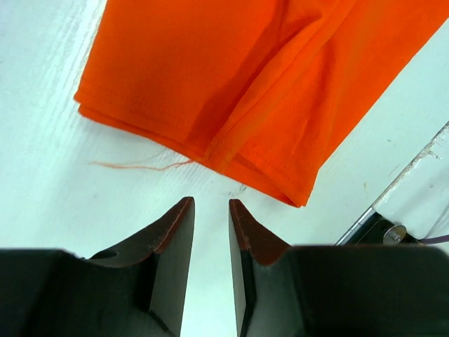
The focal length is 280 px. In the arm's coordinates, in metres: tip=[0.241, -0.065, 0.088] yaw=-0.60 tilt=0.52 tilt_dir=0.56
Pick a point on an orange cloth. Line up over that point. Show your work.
Orange cloth: pixel (253, 87)
Spot straight below the gripper: (195, 161)
Gap right in the image: about 0.038 m
Gap up in the image: about 0.055 m
Image right, in the arm's axes = (cos(yaw), sin(yaw)) = (cos(-0.60), sin(-0.60)) = (0.825, -0.565)
Image up, in the arm's axes = (-sin(yaw), cos(yaw)) = (0.565, 0.825)
Move = gap right * image right + gap up * image up = 0.038 * (0.825, -0.565) + 0.055 * (0.565, 0.825) = (0.062, 0.024) m
Goal = tip + move = (0.241, -0.065) + (0.062, 0.024) = (0.303, -0.041) m
Length of the move = sqrt(0.062^2 + 0.024^2) = 0.066 m
Lined up before moving (within 0.02 m)? 0.066 >= 0.02, so no
